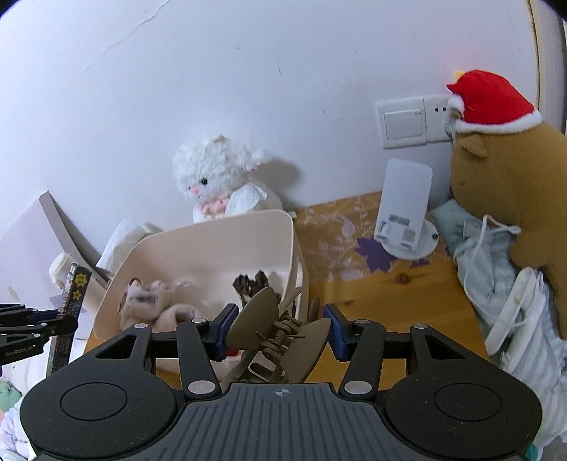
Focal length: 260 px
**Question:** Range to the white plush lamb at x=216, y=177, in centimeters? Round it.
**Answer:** Estimated at 37cm.

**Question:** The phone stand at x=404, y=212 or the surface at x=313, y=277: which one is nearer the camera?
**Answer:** It looks like the phone stand at x=404, y=212 is nearer.

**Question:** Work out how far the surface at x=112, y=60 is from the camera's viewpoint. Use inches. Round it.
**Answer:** Roughly 12in.

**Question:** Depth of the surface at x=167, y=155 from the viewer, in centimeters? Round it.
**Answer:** About 45cm from the camera.

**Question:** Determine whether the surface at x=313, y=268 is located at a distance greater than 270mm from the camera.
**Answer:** Yes

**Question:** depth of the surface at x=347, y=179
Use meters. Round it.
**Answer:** I'd say 0.48m.

